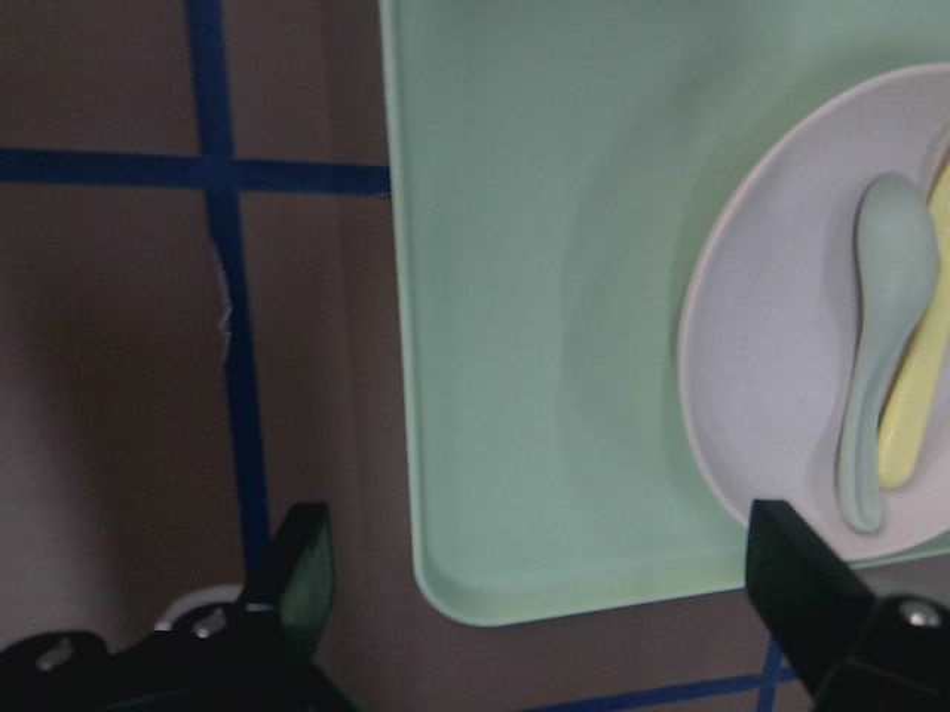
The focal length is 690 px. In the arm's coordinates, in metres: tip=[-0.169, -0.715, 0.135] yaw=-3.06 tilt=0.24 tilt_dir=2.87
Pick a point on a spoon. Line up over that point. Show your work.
Spoon: at (895, 241)
Going straight down, the gripper lands at: (460, 381)
Error right in the picture ≈ 0.176 m
Error up in the picture ≈ 0.045 m
Picture right, in the arm's axes = (cos(yaw), sin(yaw)) = (cos(-3.06), sin(-3.06)) = (-0.997, -0.082)
Picture up, in the arm's axes = (-sin(yaw), cos(yaw)) = (0.082, -0.997)
Move = error right × picture right + error up × picture up = 0.176 × (-0.997, -0.082) + 0.045 × (0.082, -0.997) = (-0.172, -0.059) m
New position = tip + move = (-0.169, -0.715) + (-0.172, -0.059) = (-0.341, -0.774) m
Distance to move = √((-0.172)² + (-0.059)²) = 0.182 m
Already lined up (within 0.02 m)? 0.182 ≥ 0.02, so no
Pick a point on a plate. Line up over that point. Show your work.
Plate: at (774, 304)
Going straight down, the gripper lands at: (460, 381)
Error right in the picture ≈ 0.126 m
Error up in the picture ≈ 0.021 m
Picture right, in the arm's axes = (cos(yaw), sin(yaw)) = (cos(-3.06), sin(-3.06)) = (-0.997, -0.082)
Picture up, in the arm's axes = (-sin(yaw), cos(yaw)) = (0.082, -0.997)
Move = error right × picture right + error up × picture up = 0.126 × (-0.997, -0.082) + 0.021 × (0.082, -0.997) = (-0.124, -0.031) m
New position = tip + move = (-0.169, -0.715) + (-0.124, -0.031) = (-0.293, -0.746) m
Distance to move = √((-0.124)² + (-0.031)²) = 0.128 m
Already lined up (within 0.02 m)? 0.128 ≥ 0.02, so no
